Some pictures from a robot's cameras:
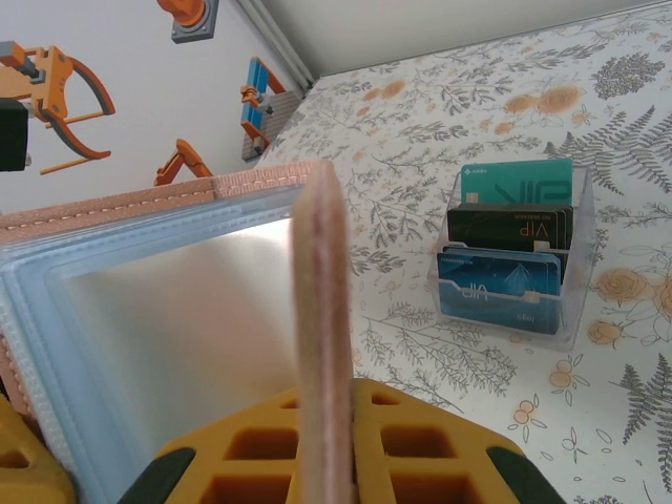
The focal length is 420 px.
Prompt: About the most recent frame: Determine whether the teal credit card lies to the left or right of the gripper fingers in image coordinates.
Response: right

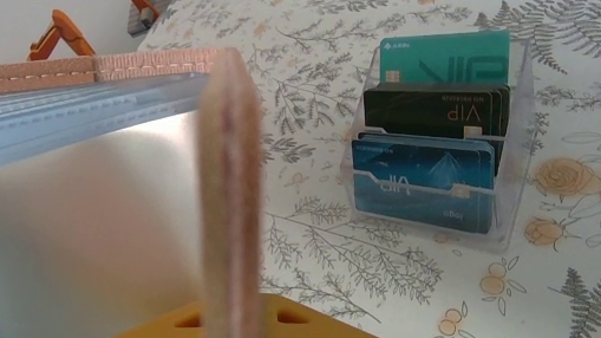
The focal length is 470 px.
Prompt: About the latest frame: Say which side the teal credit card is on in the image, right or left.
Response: right

